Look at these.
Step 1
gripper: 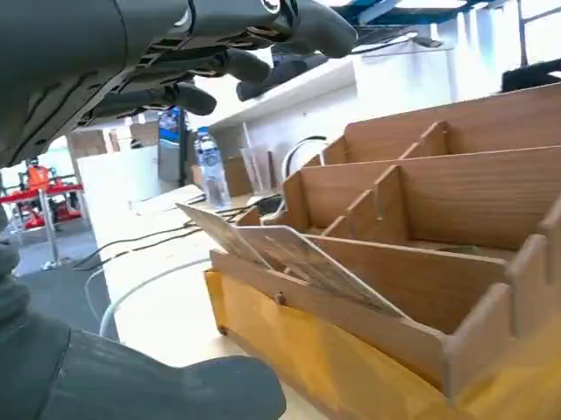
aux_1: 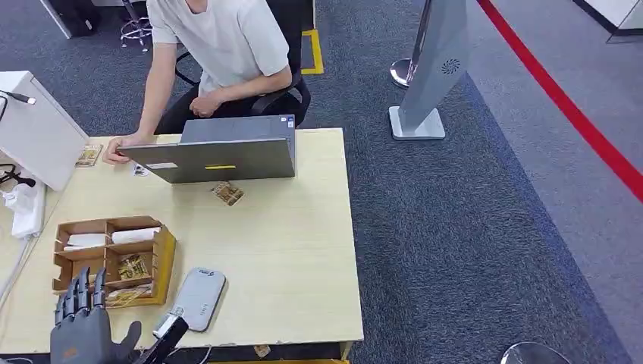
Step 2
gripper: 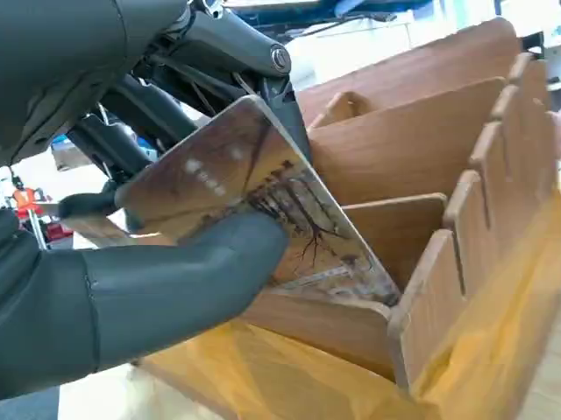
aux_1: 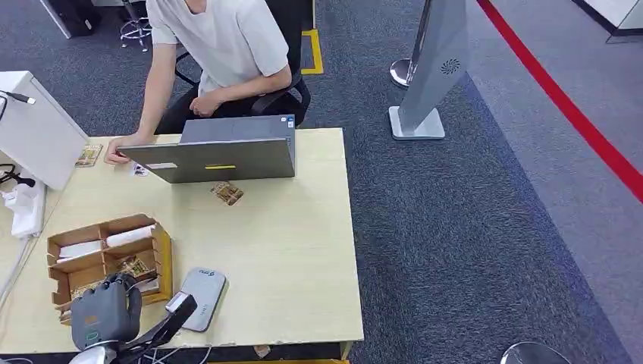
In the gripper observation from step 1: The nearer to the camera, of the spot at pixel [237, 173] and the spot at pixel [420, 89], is the spot at pixel [420, 89].
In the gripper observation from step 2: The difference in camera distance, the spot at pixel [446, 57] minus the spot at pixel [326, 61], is -319 mm.
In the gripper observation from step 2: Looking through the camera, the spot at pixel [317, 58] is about 522 mm away.
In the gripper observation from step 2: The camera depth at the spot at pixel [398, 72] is 229 mm.
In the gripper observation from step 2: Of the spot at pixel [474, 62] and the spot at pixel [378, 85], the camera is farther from the spot at pixel [378, 85].
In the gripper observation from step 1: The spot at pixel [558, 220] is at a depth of 138 mm.
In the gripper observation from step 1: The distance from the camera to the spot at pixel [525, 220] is 196 mm.
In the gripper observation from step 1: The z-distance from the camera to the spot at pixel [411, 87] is 576 mm.
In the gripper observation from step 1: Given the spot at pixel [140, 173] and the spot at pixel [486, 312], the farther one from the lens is the spot at pixel [140, 173].
